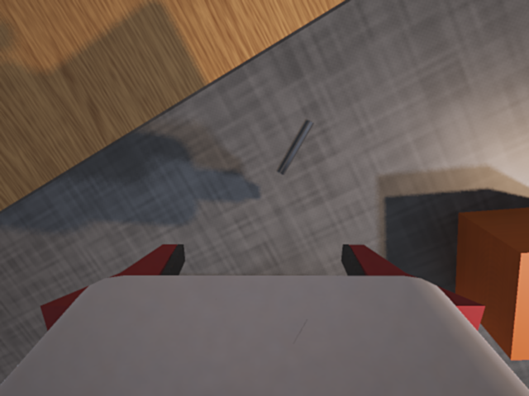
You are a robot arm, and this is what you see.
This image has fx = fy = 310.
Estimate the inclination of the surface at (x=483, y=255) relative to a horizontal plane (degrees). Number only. 90
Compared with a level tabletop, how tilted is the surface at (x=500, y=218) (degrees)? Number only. 90
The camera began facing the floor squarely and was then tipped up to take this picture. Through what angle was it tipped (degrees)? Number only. 17
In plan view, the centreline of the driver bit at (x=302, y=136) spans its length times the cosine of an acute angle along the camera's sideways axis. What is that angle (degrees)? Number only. 62
